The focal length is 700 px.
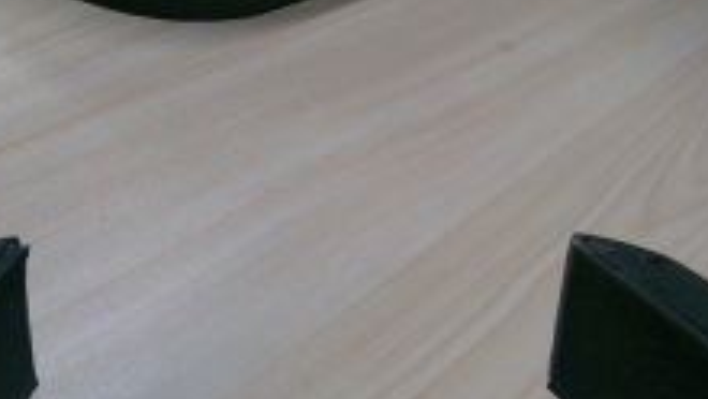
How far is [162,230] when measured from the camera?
0.168m

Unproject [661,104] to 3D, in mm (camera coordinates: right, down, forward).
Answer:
(115, -36, 293)

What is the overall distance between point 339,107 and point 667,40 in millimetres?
177

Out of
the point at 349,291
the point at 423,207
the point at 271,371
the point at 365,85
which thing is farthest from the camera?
the point at 365,85

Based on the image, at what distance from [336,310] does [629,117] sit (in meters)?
0.158

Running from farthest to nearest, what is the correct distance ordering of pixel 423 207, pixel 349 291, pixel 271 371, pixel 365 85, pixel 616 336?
pixel 365 85 → pixel 423 207 → pixel 349 291 → pixel 271 371 → pixel 616 336

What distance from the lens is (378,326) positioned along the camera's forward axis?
6.99 inches

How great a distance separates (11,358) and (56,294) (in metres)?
0.066

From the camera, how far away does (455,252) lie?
20.3 centimetres

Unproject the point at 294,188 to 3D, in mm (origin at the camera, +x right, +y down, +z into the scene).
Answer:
(-17, -3, 194)

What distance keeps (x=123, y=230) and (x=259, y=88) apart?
0.069 meters

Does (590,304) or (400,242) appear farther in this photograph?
(400,242)

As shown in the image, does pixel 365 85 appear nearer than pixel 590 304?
No

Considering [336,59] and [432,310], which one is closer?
[432,310]

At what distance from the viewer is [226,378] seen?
15.2 centimetres

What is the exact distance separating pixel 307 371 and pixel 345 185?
0.198 feet

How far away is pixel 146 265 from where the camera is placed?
0.160m

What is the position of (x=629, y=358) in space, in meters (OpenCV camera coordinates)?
(0.031, 0.019, 0.087)

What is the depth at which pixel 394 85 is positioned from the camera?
0.781 feet

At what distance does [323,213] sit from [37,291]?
7.9 cm

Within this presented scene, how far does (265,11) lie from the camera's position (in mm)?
232

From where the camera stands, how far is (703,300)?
0.274 feet

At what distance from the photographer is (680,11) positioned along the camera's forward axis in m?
0.348
